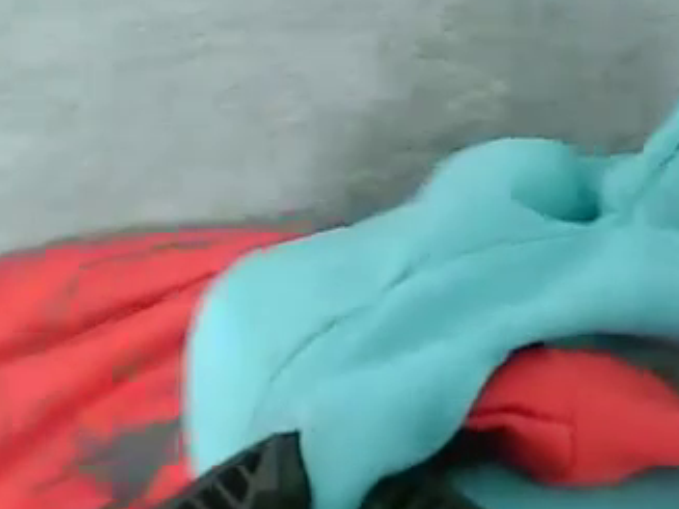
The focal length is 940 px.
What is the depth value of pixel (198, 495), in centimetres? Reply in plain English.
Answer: Seen from the camera, pixel (198, 495) lies at a depth of 11.7 centimetres.
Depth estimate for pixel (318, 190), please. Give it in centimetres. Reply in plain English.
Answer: Looking through the camera, pixel (318, 190) is about 29.7 centimetres away.
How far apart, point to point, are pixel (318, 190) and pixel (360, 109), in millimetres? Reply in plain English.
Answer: As the crow flies, pixel (318, 190) to pixel (360, 109) is 29 millimetres.
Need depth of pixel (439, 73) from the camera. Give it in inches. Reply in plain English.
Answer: Seen from the camera, pixel (439, 73) lies at a depth of 11.8 inches.
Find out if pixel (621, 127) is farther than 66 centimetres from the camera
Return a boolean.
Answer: False
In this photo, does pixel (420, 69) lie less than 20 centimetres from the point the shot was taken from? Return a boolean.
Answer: False
